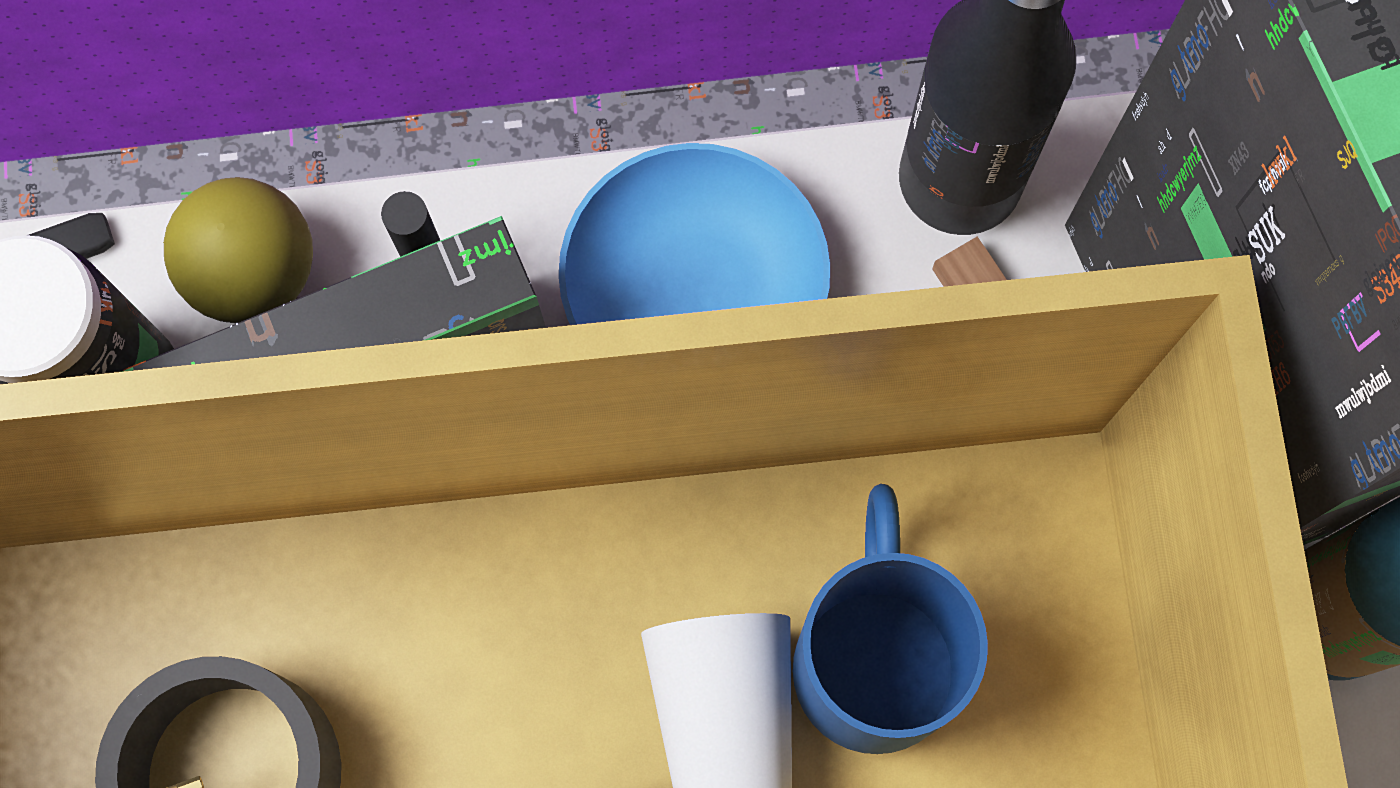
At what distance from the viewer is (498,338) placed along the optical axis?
680mm

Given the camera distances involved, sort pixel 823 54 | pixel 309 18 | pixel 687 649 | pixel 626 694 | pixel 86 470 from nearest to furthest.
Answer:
pixel 86 470 → pixel 687 649 → pixel 626 694 → pixel 309 18 → pixel 823 54

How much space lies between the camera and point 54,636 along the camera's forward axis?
2.863 ft

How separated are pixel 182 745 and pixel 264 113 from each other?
87.1cm

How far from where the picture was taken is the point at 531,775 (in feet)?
2.810

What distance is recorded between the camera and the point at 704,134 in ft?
5.449

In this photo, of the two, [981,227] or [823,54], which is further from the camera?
[823,54]

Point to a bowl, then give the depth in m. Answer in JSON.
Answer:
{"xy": [690, 238], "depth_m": 0.916}

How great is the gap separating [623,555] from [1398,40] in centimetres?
41.8

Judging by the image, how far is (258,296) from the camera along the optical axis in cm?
86.4

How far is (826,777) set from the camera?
85.5cm

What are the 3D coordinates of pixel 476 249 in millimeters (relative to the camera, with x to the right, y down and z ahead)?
(-95, -61, 821)

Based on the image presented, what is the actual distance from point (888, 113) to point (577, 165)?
0.778 meters

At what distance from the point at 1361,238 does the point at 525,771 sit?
433mm

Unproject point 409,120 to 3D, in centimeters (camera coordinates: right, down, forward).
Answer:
(-25.0, -23.5, 166.6)

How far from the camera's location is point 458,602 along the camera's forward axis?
2.872 feet

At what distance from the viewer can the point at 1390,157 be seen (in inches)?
23.33

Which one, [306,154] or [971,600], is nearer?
[971,600]
